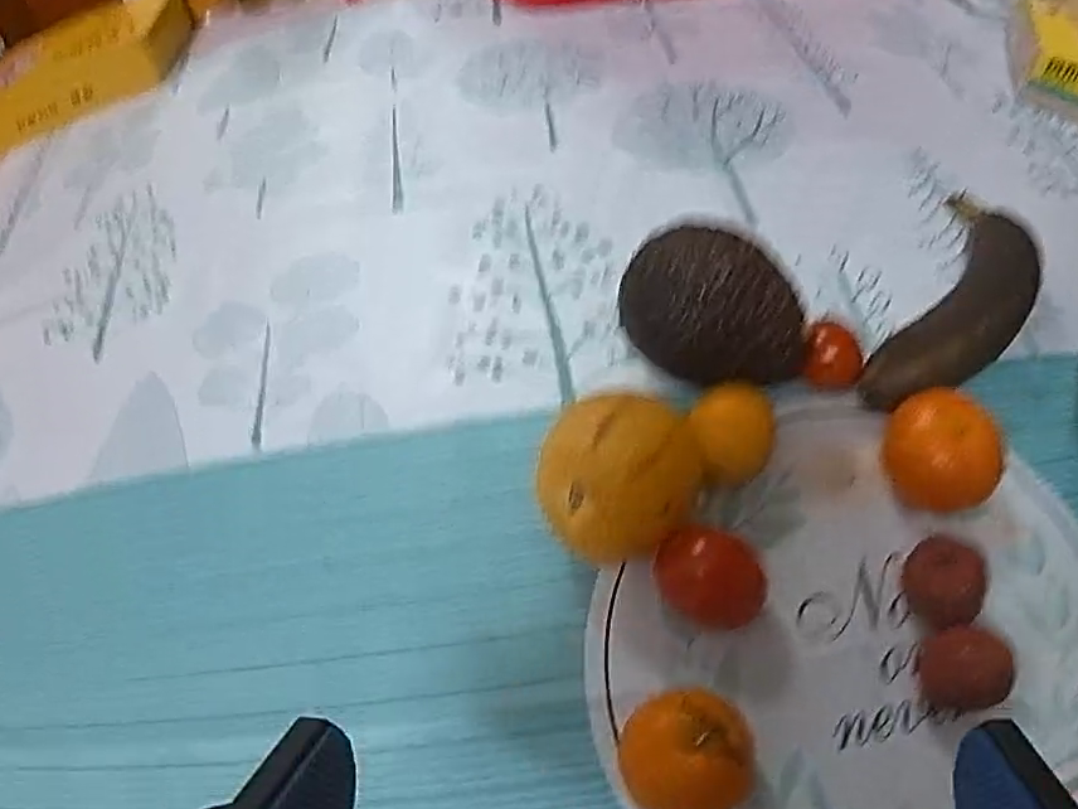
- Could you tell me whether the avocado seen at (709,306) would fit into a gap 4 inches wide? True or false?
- true
